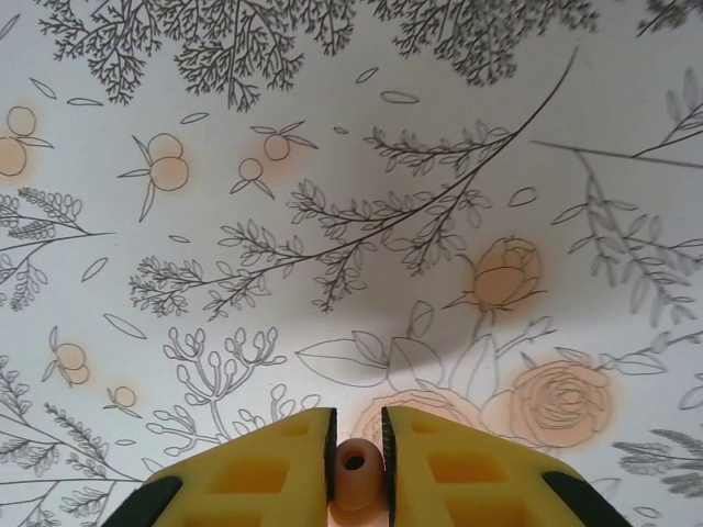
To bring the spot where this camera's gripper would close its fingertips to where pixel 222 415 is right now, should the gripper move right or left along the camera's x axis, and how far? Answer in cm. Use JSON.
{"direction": "left", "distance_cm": 4.1}

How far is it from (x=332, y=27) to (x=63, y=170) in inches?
3.27

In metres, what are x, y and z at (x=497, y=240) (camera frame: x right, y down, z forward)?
(0.036, -0.006, 0.109)

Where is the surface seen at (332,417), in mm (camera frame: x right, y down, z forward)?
(-4, 31, 85)

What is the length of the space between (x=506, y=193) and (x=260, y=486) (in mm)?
84

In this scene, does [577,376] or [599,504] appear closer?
[599,504]

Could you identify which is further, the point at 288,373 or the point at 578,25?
the point at 288,373

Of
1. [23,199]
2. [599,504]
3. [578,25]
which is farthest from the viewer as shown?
[23,199]

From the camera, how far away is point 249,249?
0.116 meters

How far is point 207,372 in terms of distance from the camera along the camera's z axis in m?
0.125

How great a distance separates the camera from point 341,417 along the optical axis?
12.3cm

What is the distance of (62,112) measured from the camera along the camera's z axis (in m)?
0.114

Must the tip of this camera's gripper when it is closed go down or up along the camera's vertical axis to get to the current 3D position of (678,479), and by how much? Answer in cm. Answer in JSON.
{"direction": "down", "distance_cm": 2.4}

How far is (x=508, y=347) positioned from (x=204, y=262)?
8.5 centimetres

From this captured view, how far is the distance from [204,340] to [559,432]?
10.3cm

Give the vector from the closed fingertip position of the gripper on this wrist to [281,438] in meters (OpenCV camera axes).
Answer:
(-0.014, -0.005, -0.018)

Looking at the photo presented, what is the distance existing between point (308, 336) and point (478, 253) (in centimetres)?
5.1

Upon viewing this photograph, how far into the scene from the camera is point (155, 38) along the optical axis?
4.25 inches

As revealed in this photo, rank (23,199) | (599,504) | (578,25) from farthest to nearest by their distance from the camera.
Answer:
(23,199) > (578,25) > (599,504)

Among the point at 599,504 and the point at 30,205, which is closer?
the point at 599,504

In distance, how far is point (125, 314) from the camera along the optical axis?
0.124m

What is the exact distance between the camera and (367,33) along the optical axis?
0.336ft

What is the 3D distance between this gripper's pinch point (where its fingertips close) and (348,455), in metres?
0.007

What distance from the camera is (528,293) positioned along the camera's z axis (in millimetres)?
111

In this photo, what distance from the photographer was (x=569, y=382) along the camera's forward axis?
0.374 ft

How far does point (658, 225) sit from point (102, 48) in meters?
0.147

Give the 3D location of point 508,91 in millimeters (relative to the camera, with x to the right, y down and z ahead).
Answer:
(37, -41, 102)
